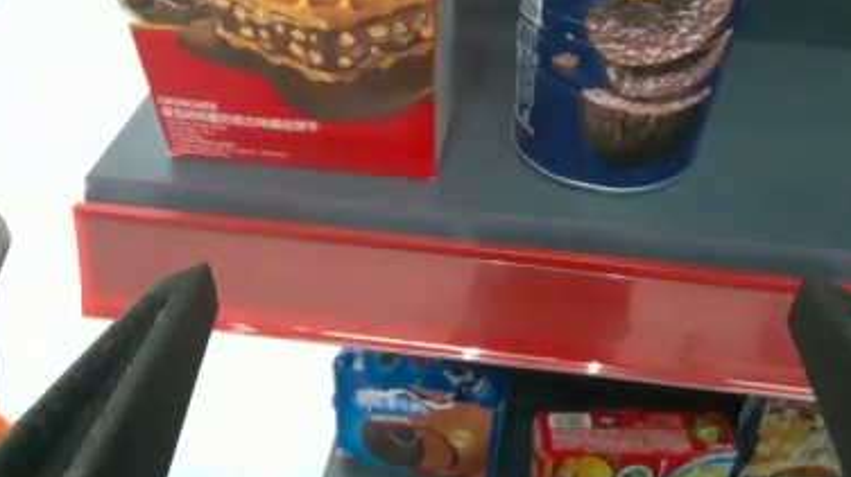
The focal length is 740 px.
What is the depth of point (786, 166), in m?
0.26
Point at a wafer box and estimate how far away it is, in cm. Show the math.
Position in the image: (290, 16)
Edges: (139, 50), (449, 50)
Apparent size = 449 - 139 = 310 px
Real size ≈ 9.5 cm
Depth = focal length * real size / apparent size = 740 * 9.5 / 310 = 22.7 cm
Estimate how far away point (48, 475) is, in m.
0.09
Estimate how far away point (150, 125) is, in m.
0.26
